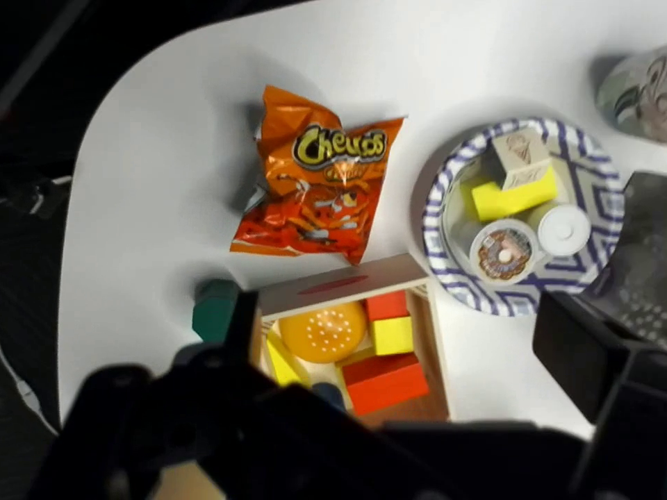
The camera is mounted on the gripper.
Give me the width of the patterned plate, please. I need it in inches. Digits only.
6.3
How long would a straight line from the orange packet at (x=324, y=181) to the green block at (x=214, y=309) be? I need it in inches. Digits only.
5.0
